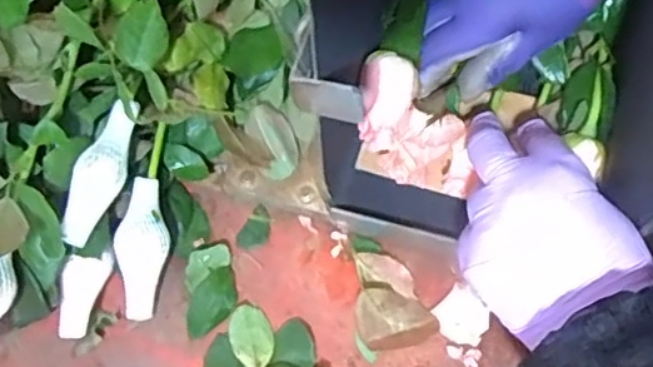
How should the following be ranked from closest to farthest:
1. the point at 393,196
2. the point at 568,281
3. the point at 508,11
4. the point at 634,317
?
1. the point at 634,317
2. the point at 568,281
3. the point at 508,11
4. the point at 393,196

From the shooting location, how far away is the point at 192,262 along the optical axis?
1.474 feet

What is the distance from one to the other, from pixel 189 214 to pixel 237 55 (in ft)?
0.347

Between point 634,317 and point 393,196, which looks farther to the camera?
point 393,196

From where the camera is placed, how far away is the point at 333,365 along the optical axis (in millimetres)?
423

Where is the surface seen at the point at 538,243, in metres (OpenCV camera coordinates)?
(0.097, 0.028, 0.327)

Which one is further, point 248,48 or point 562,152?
point 248,48

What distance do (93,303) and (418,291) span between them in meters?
0.194

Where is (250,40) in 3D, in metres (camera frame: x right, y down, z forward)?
(-0.048, -0.091, 0.456)

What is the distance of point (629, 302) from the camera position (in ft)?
0.939

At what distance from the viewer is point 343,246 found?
0.446 meters

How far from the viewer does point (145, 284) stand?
1.398 ft

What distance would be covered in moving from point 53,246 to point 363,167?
0.611 feet

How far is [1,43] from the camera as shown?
0.429 m

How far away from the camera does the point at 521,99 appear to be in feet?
1.473

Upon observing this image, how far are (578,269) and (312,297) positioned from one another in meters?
0.175

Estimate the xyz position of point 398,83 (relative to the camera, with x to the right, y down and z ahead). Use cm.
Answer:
(4.1, -5.6, 40.0)

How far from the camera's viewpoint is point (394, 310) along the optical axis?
42.6 centimetres

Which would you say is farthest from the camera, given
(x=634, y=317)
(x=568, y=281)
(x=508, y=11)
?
(x=508, y=11)

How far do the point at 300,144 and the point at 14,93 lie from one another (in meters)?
0.173

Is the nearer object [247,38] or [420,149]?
[420,149]

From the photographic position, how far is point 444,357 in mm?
418

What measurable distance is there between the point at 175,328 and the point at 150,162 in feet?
0.333
